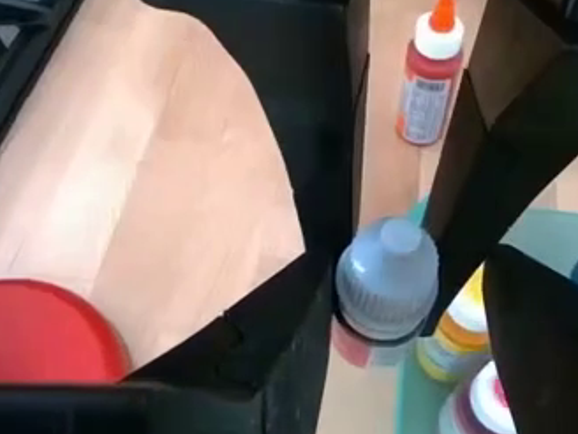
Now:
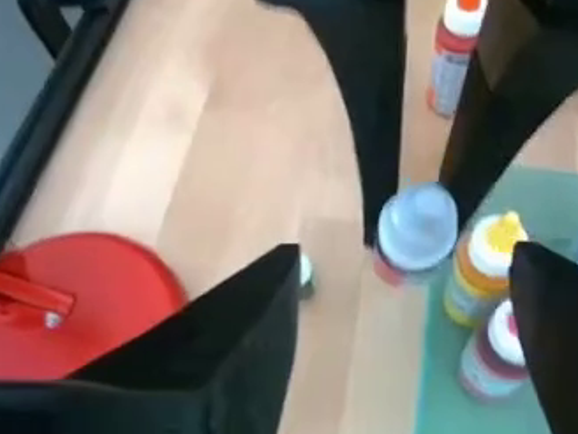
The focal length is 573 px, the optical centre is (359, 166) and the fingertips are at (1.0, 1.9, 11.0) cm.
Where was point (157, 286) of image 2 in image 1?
[90, 344]
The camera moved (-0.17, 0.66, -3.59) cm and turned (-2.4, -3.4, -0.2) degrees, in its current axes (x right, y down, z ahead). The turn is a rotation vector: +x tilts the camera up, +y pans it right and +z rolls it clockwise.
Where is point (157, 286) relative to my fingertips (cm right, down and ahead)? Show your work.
In image 1: (90, 344)
Lens distortion: small
Without the rotation = (90, 344) rotated by (2.4, 3.4, 0.2) degrees = (133, 313)
Shift in y = 313 - 286 = 27 px
Pixels from centre = 313 - 166 = 147 px
Depth = (focal length * move down - pixels from centre * move ahead) / shift = (573 * 0.66 - 147 * (-3.59)) / 27 = (378.18 - (-527.73)) / 27 = 905.91 / 27 = 33.6 cm
Right of the camera = (x - centre x) * depth / focal length = (157 - 359) * 33.6 / 573 = -11.8 cm
Down from the camera = (y - centre y) * depth / focal length = (286 - 166) * 33.6 / 573 = 7.0 cm
From the fingertips = (right, down, depth) - fingertips = (-11.8, 7.0, 33.6) - (1.0, 1.9, 11.0) = (-12.8, 5.1, 22.6) cm
Is that point where the fingertips would close? no
